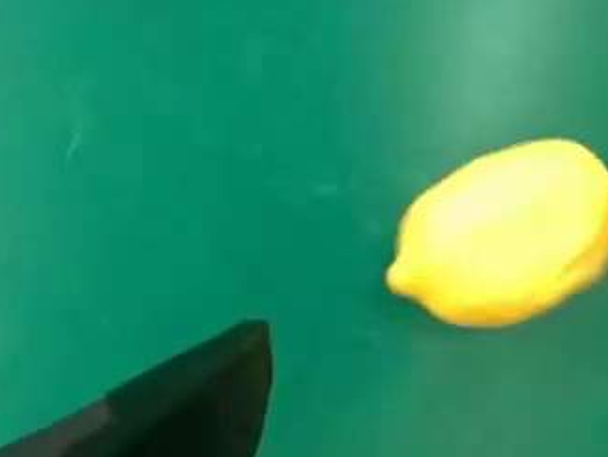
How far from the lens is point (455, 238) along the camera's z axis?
15.7 cm

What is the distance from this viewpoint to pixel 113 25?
0.684 feet

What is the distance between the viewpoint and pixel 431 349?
202 mm

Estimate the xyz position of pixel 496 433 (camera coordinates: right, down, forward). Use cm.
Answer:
(6.7, 7.1, 20.1)

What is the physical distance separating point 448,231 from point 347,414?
8.2cm

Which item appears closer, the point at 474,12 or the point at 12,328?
the point at 474,12

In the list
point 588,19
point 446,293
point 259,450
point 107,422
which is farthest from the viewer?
point 259,450

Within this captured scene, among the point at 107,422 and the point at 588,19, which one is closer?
the point at 107,422

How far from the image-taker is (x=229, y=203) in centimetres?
20.7

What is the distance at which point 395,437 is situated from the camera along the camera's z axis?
0.672ft

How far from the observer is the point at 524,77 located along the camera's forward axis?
7.62 inches

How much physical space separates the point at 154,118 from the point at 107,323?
0.226ft

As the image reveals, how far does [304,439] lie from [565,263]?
0.109 meters

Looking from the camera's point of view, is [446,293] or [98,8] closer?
[446,293]

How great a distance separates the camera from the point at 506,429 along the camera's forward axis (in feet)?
0.656

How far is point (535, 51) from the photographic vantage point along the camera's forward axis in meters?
0.193

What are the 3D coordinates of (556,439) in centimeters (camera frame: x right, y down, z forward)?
(8.8, 7.4, 19.8)

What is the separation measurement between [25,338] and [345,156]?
121 mm

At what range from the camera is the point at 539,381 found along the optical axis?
0.198m

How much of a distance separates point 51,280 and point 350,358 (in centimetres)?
10.1

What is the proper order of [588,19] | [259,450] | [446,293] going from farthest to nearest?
[259,450]
[588,19]
[446,293]

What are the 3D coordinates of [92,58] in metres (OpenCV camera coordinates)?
(-0.066, -0.054, 0.210)

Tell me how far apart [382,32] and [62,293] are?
13.5 centimetres
